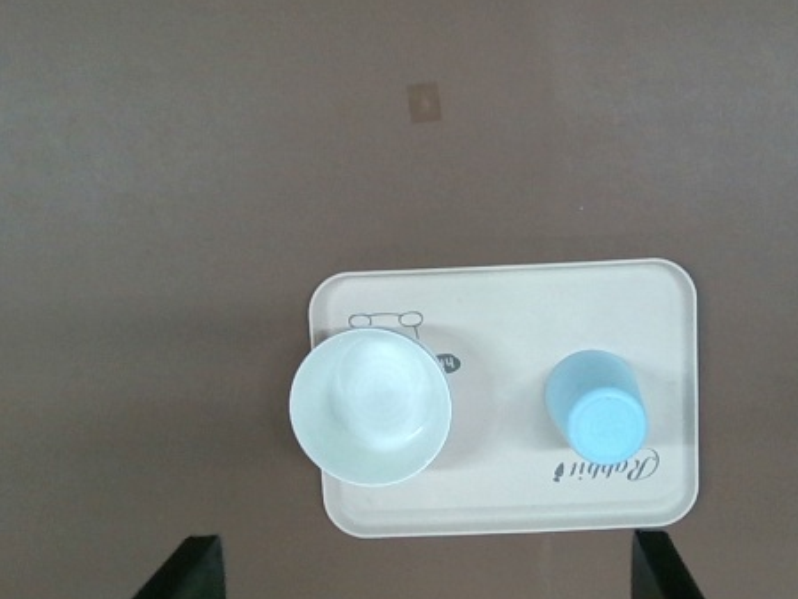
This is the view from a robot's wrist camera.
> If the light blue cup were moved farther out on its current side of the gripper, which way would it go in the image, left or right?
right
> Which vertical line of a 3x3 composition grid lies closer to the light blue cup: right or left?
right
